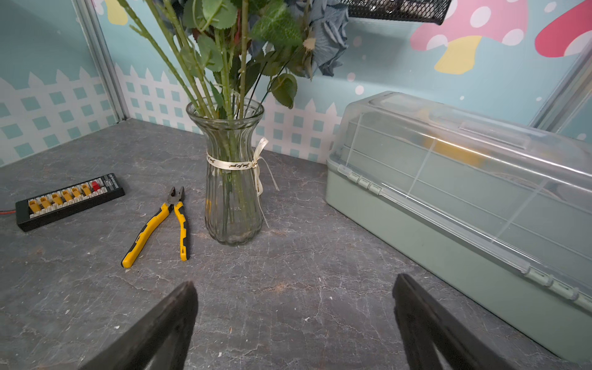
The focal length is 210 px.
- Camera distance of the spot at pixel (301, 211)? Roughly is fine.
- 45 centimetres
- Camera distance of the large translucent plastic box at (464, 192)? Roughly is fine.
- 28 centimetres
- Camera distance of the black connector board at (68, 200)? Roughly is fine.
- 39 centimetres
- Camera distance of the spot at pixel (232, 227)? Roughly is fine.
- 33 centimetres
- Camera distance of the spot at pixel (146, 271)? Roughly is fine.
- 31 centimetres
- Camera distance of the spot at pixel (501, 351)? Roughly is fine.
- 28 centimetres
